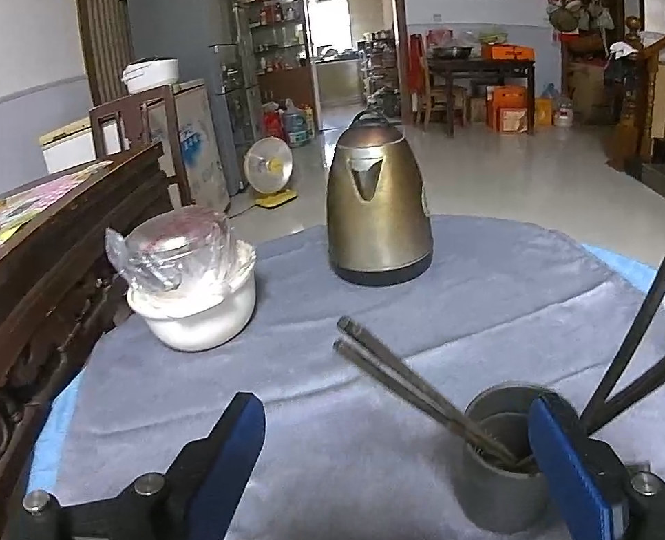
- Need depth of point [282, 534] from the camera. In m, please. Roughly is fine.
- Approx. 0.29 m.
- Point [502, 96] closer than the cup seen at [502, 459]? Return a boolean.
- False
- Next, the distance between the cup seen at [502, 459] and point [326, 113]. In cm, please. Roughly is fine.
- Approx. 499 cm.
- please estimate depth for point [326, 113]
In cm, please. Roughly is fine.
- Approx. 482 cm.
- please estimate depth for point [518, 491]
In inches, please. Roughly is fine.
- Approx. 9 in.
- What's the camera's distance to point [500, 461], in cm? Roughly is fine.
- Approx. 24 cm.
